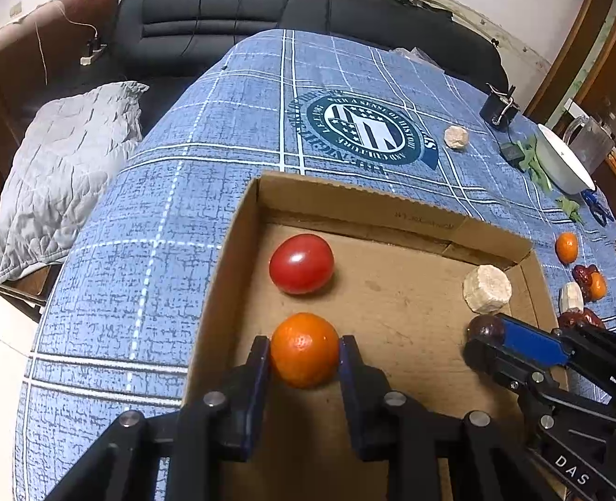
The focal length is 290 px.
From where this photo was taken, how far away is the spot at pixel column 161, row 50?
Answer: 85 cm
what is distance between the spot at pixel column 383, row 319 and the spot at pixel column 161, row 50
Answer: 128 cm
Please compute the straight-line distance between the spot at pixel column 261, row 498 and the spot at pixel column 446, row 417.
Answer: 9 cm
Find which of the spot at pixel column 446, row 417 and the spot at pixel column 383, row 319 lies farther from the camera.
Answer: the spot at pixel column 383, row 319
